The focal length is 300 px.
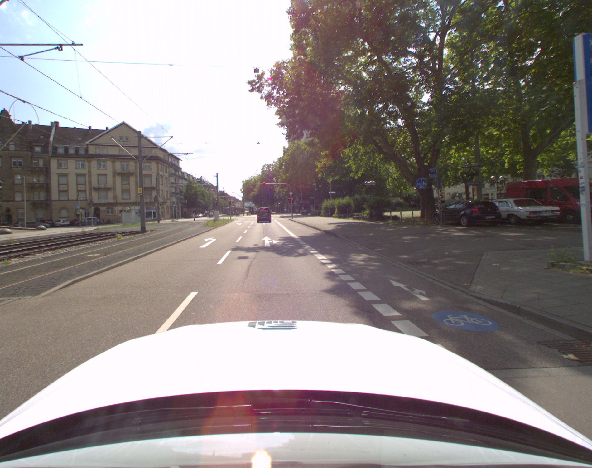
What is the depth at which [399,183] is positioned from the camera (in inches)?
3004

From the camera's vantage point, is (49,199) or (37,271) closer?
(37,271)

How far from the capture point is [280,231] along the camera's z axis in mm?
21372

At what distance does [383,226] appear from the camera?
2034cm

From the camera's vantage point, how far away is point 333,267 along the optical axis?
783 cm

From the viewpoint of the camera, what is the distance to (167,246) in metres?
12.5

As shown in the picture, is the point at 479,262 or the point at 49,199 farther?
the point at 49,199

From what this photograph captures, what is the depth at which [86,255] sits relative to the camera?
10542 mm

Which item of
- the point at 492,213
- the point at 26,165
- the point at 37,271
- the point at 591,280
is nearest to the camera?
the point at 591,280

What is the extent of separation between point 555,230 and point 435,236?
4681mm

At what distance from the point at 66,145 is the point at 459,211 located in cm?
7932

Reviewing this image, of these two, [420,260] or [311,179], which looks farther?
[311,179]

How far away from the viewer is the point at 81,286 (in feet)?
19.2

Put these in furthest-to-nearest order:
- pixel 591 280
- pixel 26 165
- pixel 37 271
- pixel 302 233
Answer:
pixel 26 165 > pixel 302 233 > pixel 37 271 > pixel 591 280

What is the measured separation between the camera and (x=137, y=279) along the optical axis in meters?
6.57

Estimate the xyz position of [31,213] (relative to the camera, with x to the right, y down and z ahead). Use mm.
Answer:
(-56977, -4275, 59722)

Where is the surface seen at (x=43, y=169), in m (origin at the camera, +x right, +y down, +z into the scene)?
(-54.73, -13.56, 59.44)

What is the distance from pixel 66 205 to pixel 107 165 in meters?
12.3

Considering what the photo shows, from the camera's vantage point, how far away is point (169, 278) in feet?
21.8

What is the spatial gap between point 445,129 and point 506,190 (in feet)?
19.9

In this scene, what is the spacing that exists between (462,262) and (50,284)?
30.0 ft

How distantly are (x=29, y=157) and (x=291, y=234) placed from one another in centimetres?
7143

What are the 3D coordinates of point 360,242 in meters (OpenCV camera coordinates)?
(2.71, 0.30, 13.51)
